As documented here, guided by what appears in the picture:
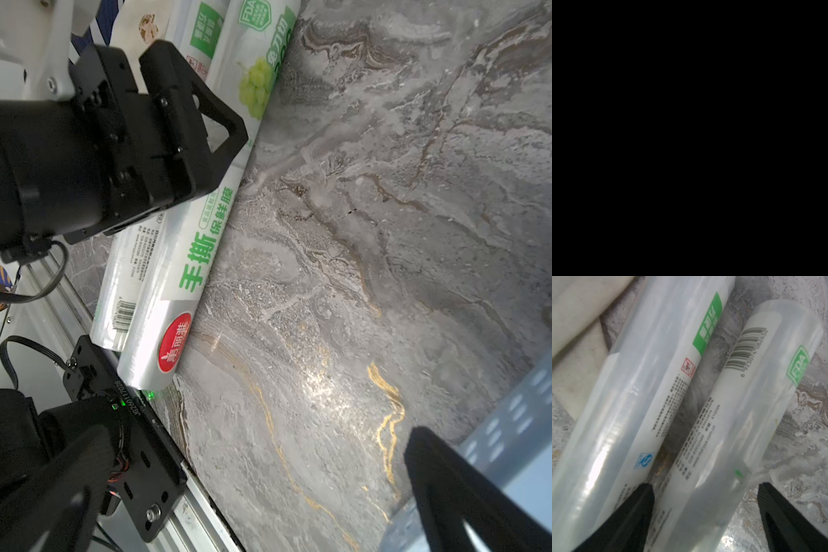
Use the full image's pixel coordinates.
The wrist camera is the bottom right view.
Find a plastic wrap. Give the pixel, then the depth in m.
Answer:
(751, 395), 0.079 m

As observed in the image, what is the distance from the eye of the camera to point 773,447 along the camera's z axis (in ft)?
0.43

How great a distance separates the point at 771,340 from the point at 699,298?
0.149ft

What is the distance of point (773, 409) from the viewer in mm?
80

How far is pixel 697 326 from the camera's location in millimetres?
84

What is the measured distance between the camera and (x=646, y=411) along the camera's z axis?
8.3 centimetres

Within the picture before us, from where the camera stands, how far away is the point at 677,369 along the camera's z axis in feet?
0.28

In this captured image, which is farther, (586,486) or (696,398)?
(696,398)

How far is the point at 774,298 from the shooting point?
121mm

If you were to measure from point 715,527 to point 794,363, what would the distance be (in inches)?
3.69

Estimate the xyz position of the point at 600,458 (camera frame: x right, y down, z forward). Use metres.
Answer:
(-0.043, 0.020, 0.081)

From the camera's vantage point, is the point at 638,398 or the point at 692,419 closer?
the point at 638,398

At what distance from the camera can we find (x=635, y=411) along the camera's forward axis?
0.267 feet

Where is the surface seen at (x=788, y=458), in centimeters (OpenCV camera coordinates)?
(8.8, 3.7, 13.1)

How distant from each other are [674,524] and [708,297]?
11.4 cm

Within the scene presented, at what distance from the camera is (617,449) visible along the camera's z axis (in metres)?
0.08

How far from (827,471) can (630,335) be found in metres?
0.19
